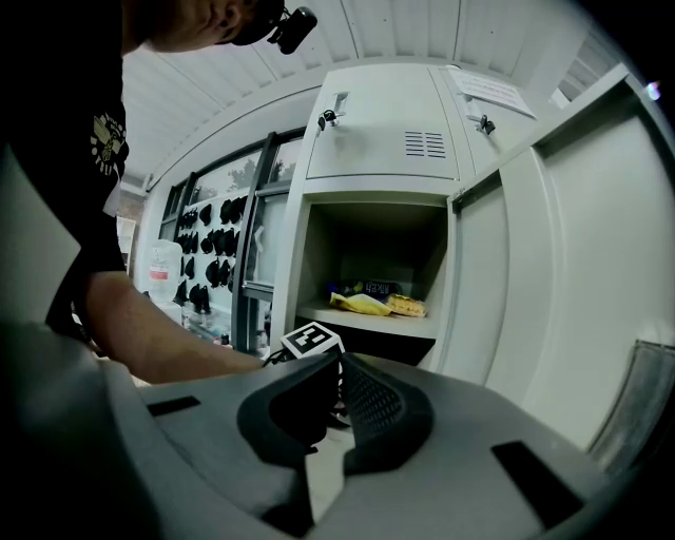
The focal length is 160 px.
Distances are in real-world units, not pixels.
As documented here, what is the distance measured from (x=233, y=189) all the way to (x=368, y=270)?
1.734m

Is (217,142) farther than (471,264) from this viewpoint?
Yes

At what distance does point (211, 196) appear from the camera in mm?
1571

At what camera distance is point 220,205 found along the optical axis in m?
1.456

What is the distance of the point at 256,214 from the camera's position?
121.5cm

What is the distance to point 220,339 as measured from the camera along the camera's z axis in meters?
1.190

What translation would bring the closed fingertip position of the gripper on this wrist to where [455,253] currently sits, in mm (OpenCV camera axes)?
(166, -79, 86)

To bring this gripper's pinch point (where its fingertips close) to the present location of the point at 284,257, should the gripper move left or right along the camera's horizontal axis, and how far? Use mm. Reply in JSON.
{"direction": "left", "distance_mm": 90}

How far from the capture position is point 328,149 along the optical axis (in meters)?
0.260

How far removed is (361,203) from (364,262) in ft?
1.302

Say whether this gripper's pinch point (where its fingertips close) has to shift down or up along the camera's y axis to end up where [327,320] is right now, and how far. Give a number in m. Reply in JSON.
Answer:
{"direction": "down", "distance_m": 0.039}

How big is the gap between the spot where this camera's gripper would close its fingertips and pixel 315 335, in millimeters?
122

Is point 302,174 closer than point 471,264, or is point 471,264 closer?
point 471,264

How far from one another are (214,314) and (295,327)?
1.820 metres

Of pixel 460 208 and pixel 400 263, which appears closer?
pixel 460 208

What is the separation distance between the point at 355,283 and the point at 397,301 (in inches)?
4.95

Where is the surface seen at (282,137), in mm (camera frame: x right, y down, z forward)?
(-570, -1328, 1250)

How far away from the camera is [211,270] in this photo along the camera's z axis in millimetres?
1349

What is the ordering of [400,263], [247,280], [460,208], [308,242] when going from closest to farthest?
[460,208]
[308,242]
[400,263]
[247,280]

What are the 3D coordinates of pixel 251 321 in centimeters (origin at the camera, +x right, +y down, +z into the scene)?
(-81.0, 44.9, 132.3)

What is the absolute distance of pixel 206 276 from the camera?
58.26 inches

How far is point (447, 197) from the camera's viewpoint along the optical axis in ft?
0.662

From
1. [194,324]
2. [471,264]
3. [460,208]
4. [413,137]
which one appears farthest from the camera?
[194,324]

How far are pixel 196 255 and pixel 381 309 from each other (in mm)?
2240

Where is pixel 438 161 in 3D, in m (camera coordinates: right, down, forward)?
(0.160, -0.180, 0.206)

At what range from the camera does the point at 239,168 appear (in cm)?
142.9

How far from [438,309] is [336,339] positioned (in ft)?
0.646
